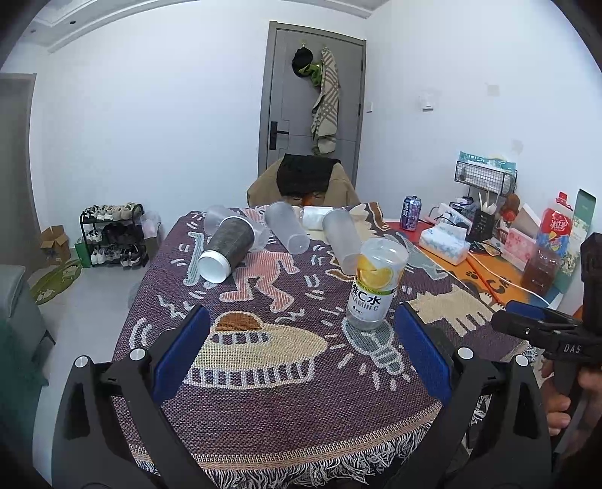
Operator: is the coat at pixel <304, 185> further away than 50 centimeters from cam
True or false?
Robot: True.
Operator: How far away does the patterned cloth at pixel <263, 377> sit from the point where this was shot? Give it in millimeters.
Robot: About 243 millimeters.
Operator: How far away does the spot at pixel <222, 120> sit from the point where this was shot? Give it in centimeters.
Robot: Looks like 158.8 centimeters.
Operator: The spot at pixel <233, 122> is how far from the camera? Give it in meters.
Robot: That's 1.622 meters.
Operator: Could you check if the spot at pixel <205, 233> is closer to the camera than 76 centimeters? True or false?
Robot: True.
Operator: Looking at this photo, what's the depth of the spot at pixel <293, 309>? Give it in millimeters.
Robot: Its depth is about 365 millimeters.
